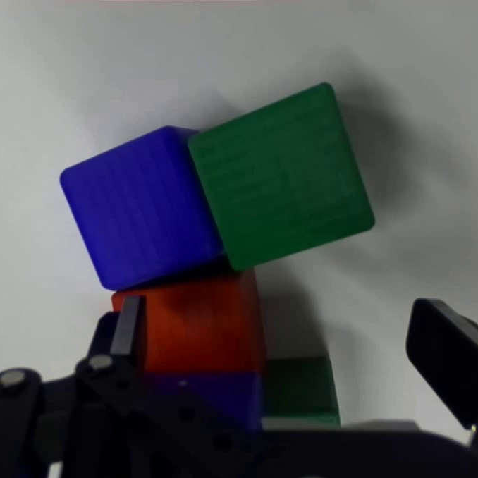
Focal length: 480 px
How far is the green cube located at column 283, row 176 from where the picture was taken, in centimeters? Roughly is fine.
Looks like 16 cm.
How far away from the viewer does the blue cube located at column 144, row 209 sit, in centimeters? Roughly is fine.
17 cm.
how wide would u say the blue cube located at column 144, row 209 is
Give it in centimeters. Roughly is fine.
5 cm wide.
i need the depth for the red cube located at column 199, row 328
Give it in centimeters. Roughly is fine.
It's 18 cm away.
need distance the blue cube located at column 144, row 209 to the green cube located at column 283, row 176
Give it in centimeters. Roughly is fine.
~5 cm
